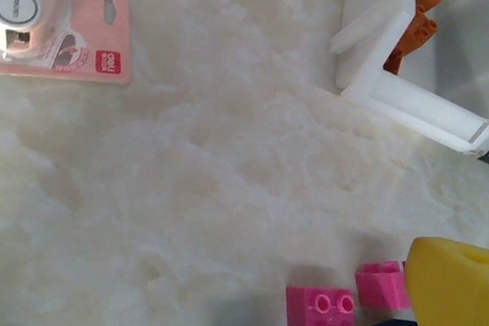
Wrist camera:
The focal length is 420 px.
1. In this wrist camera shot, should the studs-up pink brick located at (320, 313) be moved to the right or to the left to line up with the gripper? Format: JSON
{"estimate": "left"}
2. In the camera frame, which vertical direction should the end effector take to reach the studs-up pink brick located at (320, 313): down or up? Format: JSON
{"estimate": "down"}
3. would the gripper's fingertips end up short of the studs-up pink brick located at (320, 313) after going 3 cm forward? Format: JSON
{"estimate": true}
